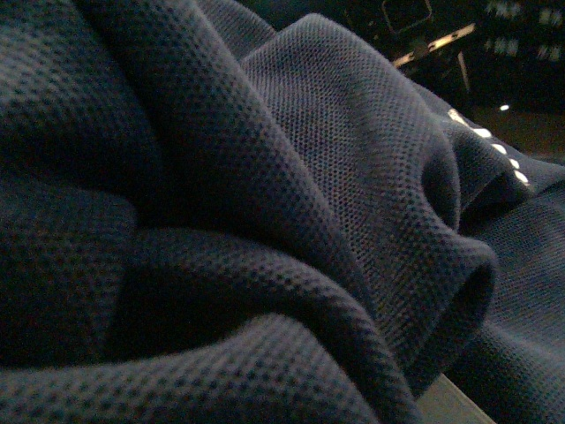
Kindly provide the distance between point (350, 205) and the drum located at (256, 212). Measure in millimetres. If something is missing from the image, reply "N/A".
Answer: N/A
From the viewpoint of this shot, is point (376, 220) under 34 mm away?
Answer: Nope
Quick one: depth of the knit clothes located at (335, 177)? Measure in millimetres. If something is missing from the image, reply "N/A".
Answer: 69
